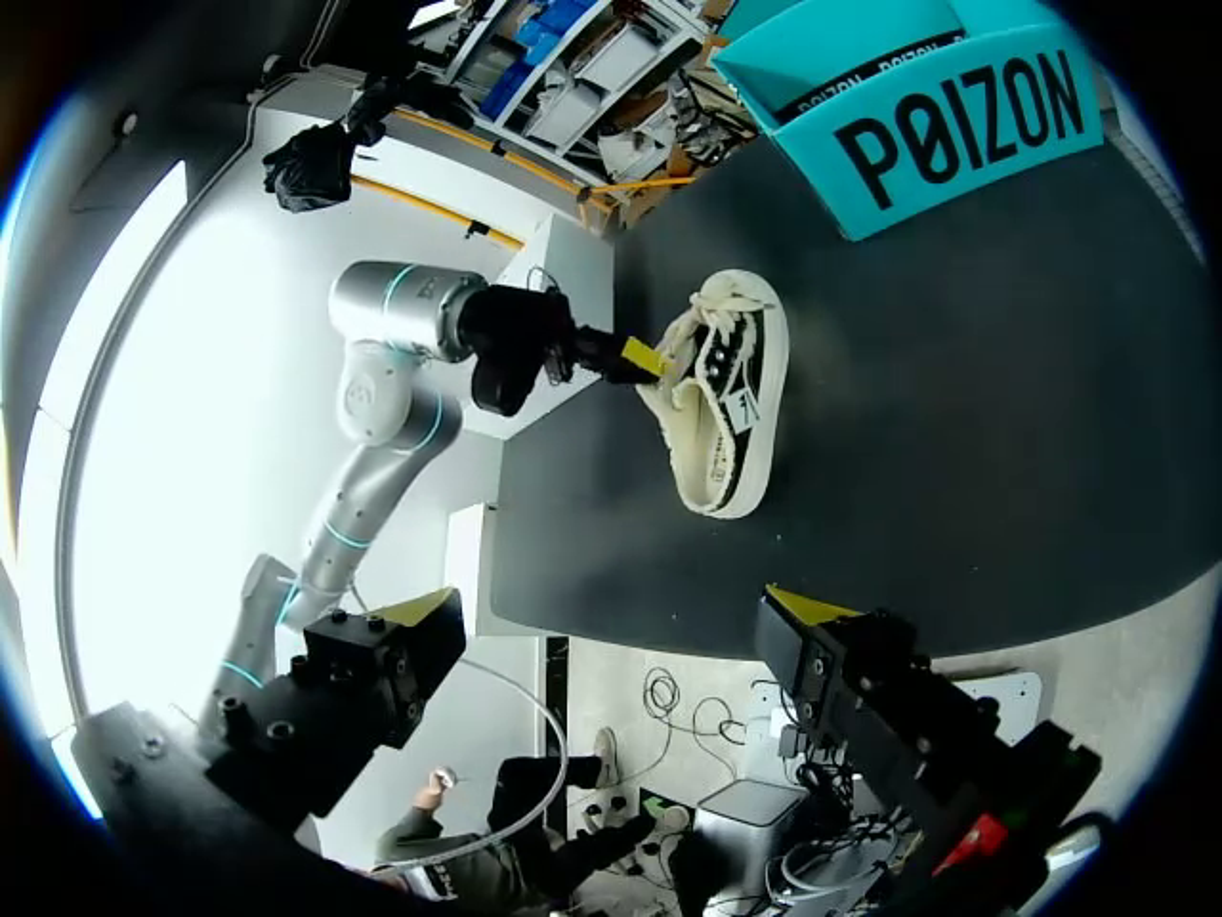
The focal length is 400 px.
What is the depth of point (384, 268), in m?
0.35
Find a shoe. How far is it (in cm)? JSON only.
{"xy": [715, 402], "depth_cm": 31.6}
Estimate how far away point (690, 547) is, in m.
0.41
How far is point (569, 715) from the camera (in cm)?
163.0
